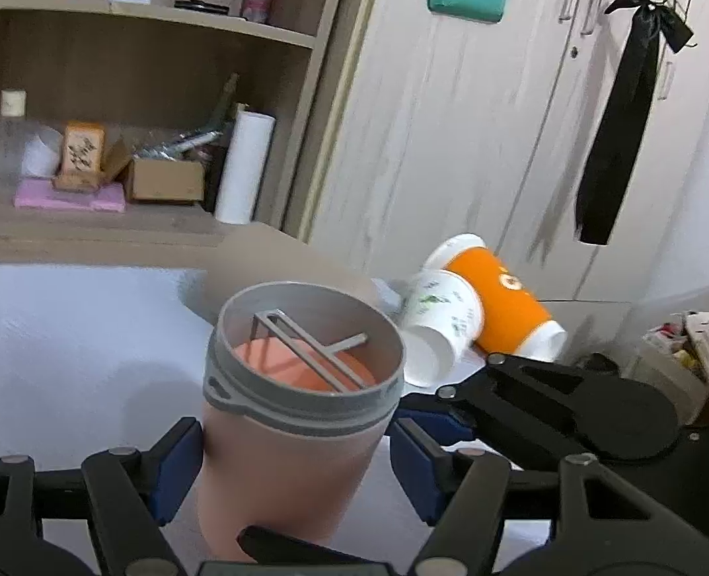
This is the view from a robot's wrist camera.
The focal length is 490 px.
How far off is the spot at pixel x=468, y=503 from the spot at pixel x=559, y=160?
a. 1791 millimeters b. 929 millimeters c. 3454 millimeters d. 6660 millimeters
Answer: b
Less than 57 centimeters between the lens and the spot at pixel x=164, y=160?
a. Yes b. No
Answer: b
